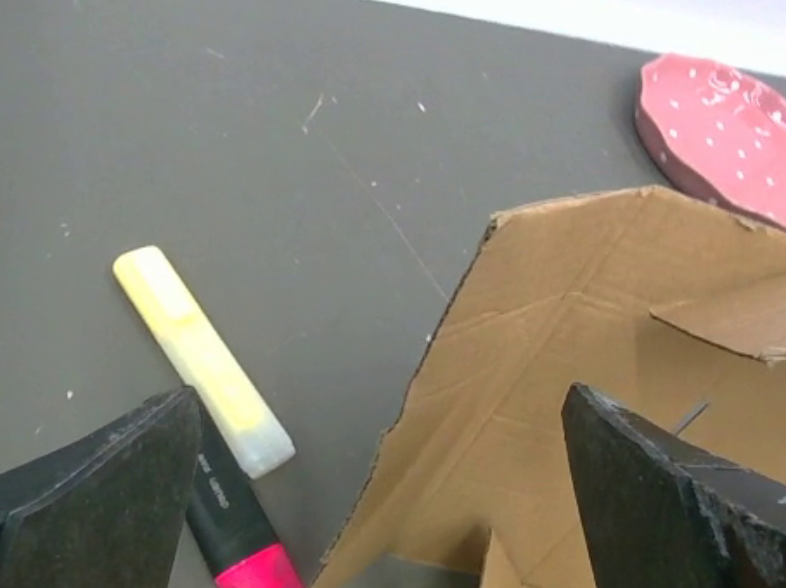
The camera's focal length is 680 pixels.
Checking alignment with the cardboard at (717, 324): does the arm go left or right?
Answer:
right
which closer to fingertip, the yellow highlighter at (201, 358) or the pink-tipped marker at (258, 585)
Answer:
pink-tipped marker
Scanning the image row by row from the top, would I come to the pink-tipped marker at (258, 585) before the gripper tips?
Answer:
no
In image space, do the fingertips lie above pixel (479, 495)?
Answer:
yes
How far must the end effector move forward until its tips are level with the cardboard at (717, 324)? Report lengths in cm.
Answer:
2.2
